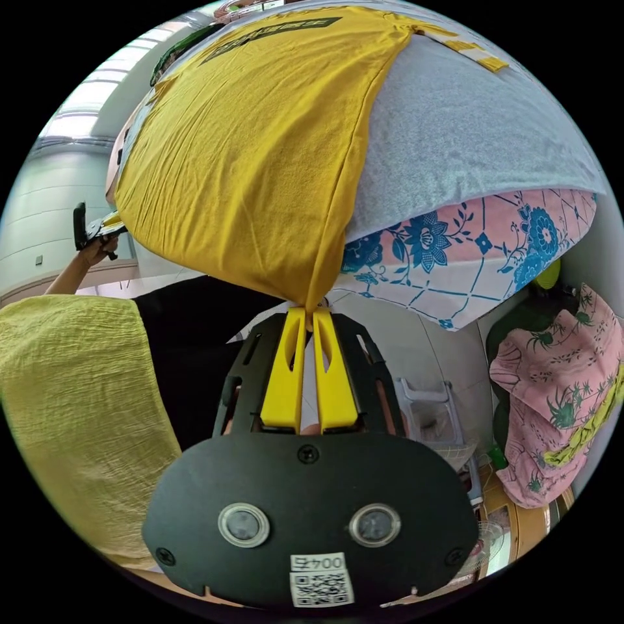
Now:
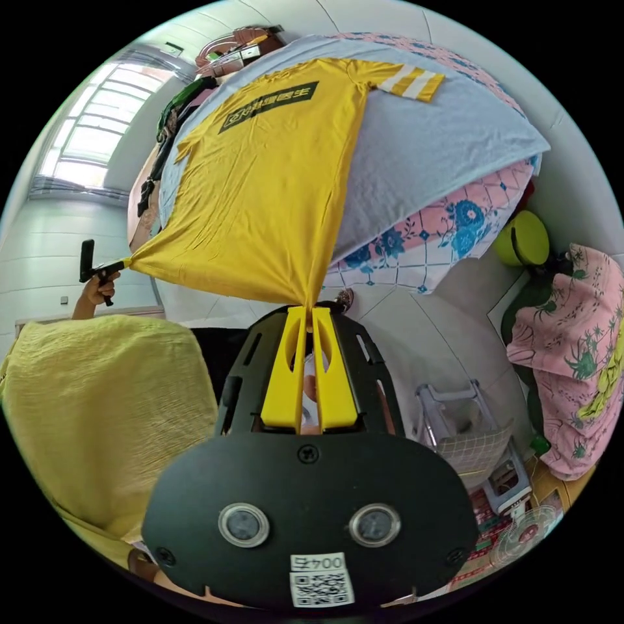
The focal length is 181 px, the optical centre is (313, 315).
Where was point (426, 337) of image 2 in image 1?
[409, 330]
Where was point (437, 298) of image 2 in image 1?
hidden
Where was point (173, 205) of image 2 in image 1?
[129, 152]
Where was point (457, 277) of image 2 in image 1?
hidden
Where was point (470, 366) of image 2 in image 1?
[447, 368]
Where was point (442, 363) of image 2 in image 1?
[420, 359]
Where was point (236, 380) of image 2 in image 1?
on the gripper
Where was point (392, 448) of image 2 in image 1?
on the gripper
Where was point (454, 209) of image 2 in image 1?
[527, 218]
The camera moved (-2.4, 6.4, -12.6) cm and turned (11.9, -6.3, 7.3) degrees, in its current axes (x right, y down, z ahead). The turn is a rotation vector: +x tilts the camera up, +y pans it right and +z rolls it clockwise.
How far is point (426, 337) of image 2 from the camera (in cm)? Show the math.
Match in image 1: (409, 330)
Lens distortion: too large to triangulate
Estimated depth ≈ 99.8 cm
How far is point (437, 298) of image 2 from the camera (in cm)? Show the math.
Match in image 1: hidden, so can't triangulate
Estimated depth ≈ 95.1 cm
